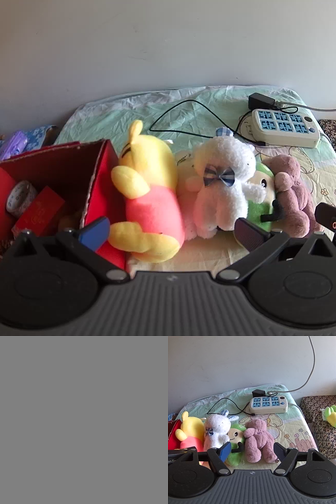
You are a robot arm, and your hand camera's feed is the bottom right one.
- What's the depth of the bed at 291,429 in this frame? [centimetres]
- Its depth is about 33.4 cm.
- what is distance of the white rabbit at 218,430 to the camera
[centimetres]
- Around 24.5 cm.
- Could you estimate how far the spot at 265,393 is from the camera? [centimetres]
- I'd estimate 47.9 cm.
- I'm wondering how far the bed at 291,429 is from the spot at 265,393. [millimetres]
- Straight line: 237 mm.
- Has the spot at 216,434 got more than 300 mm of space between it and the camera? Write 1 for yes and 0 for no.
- 0
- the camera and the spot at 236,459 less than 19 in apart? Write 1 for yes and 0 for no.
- 1
